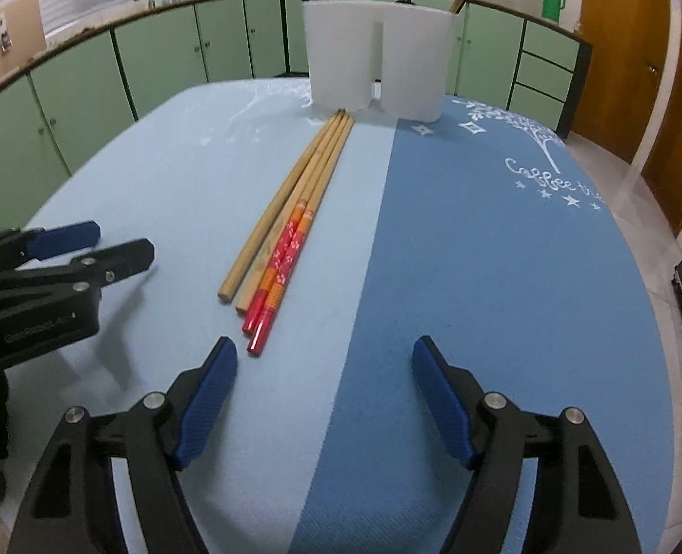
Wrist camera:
Q1. How far from the camera would you say the point at (268, 366) is?
A. 66 millimetres
B. 121 millimetres
A1. B

Q2. Can you measure the point at (206, 144) to the point at (531, 421)?
A. 303 millimetres
B. 188 millimetres
C. 489 millimetres
A2. A

Q3. which is deeper the point at (397, 299) or the point at (206, 144)
A. the point at (206, 144)
B. the point at (397, 299)
A3. A

Q4. How far does the camera sit from the point at (307, 199)?
A. 253 millimetres
B. 179 millimetres
A4. B

